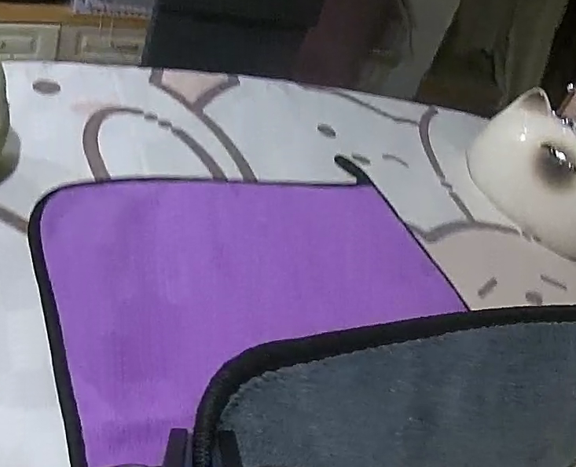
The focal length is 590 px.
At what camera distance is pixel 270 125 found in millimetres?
531

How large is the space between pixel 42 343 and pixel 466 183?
0.460m

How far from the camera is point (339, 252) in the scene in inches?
16.26

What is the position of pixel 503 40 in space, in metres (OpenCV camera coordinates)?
(1.207, -1.082, 2.981)

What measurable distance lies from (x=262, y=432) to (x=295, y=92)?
490 millimetres

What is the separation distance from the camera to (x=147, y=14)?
1.962 meters

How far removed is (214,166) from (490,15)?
120.45 inches

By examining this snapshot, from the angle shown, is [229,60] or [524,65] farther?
[524,65]

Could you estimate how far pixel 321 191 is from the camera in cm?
46.6

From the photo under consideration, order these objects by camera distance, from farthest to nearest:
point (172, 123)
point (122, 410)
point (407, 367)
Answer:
1. point (172, 123)
2. point (122, 410)
3. point (407, 367)

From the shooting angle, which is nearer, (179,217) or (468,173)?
(179,217)

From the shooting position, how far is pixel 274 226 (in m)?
0.409

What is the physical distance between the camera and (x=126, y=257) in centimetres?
33.5

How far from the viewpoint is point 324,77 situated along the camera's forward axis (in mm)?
2198

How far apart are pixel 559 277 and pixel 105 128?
0.430m

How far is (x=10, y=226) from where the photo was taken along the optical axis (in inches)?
12.85

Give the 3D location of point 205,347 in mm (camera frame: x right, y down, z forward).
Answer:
(-43, 60, 304)

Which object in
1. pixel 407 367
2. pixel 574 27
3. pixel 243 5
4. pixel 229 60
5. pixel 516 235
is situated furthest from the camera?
pixel 574 27

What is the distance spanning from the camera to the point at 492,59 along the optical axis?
3.100m

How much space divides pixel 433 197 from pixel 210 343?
1.013ft

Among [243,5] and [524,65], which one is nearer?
[243,5]

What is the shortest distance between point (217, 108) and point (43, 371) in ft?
1.052

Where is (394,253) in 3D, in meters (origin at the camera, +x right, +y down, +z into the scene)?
(0.080, 0.014, 0.438)
